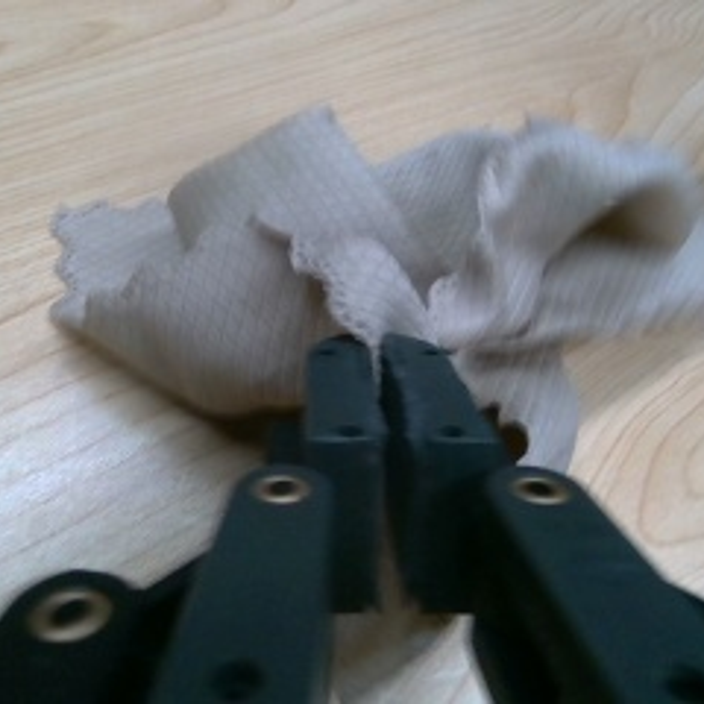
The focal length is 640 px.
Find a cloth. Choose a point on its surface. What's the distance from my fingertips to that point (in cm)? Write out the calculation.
Where the fingertips would meet: pixel (362, 394), depth ≈ 11.4 cm
Cloth: pixel (503, 244), depth ≈ 15.0 cm
Ahead = object depth − fingertip depth = 15.0 − 11.4 = 3.6 cm
Right of the fingertips ≈ 3.6 cm
Down from the fingertips ≈ -3.3 cm
Distance = √(ahead² + right² + down²) = √(3.6² + 3.6² + (-3.3)²) = 6.1 cm
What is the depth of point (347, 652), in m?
0.12
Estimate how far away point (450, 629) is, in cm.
12.8
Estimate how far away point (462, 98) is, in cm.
23.7
